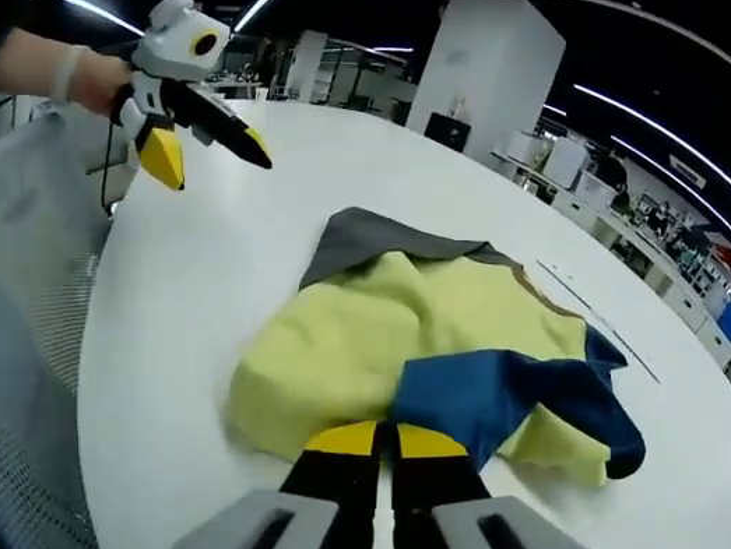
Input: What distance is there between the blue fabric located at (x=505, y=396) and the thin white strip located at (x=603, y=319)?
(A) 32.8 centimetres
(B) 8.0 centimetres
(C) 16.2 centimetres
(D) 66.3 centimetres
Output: (A)
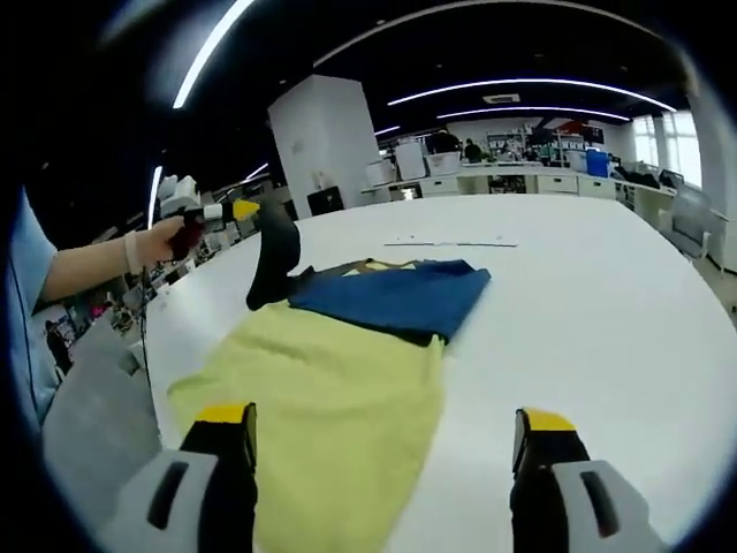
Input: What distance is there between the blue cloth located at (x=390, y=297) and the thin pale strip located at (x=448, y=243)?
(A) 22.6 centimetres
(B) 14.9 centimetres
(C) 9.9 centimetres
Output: (A)
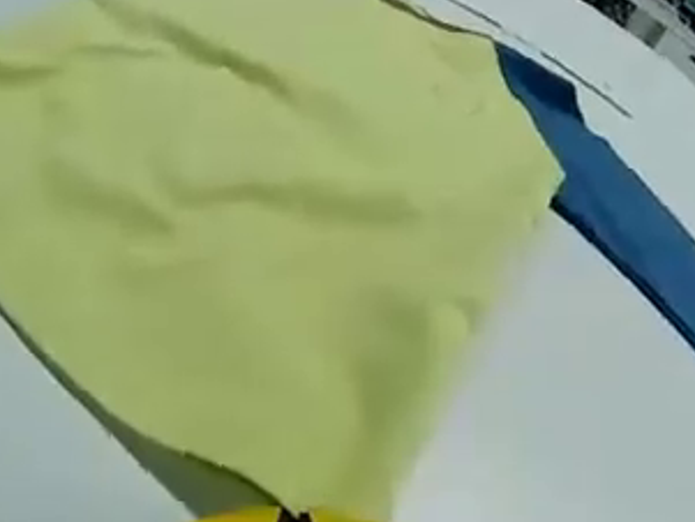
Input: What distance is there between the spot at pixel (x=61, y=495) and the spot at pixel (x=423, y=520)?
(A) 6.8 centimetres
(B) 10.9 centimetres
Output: (B)
